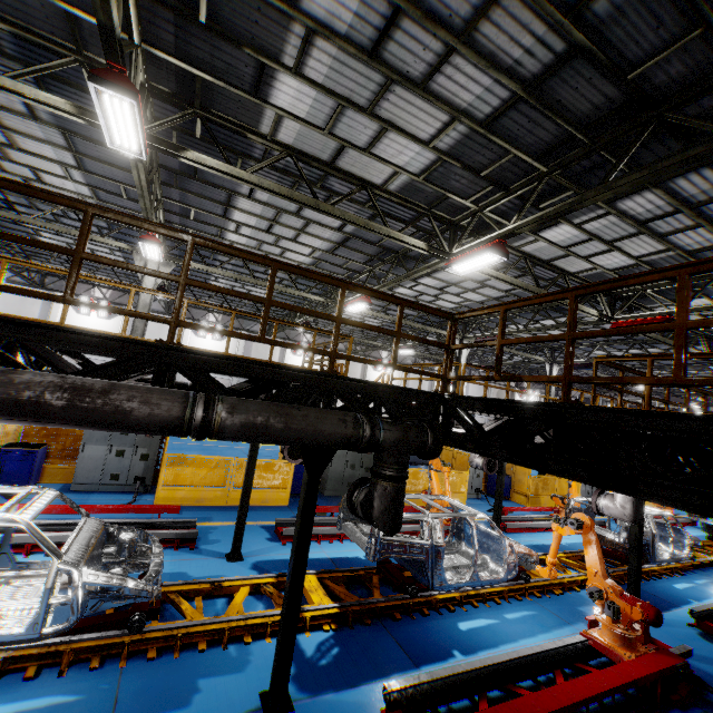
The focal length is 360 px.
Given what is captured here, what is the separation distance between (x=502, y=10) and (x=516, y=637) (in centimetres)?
998

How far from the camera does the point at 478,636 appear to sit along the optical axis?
6.46 meters

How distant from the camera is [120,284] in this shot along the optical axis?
23.7ft

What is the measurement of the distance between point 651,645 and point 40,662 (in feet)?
30.9

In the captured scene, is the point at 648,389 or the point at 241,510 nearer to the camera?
the point at 648,389

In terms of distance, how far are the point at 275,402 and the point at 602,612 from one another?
695 cm

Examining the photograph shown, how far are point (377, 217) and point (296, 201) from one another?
3.22m

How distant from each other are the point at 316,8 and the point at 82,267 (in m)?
22.2

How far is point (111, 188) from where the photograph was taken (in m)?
11.0

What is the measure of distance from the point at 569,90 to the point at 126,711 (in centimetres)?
1034

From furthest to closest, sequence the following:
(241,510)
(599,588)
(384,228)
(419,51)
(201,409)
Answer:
1. (384,228)
2. (241,510)
3. (599,588)
4. (419,51)
5. (201,409)

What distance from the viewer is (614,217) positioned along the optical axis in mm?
8719

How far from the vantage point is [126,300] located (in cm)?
2586

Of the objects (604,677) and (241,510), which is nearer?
(604,677)

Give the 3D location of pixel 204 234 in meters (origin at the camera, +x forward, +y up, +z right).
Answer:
(13.31, 4.56, -5.68)

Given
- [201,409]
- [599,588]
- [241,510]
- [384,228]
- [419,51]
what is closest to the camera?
[201,409]

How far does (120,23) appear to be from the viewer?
4.72 m

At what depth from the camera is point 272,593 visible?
21.5ft

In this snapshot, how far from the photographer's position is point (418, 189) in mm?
8773

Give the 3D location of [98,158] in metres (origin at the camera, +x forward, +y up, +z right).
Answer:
(9.49, 5.27, -6.87)

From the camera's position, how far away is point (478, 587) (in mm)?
7762

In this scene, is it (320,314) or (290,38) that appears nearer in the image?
(320,314)

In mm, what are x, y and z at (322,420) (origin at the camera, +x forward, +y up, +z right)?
(4285, -770, -408)
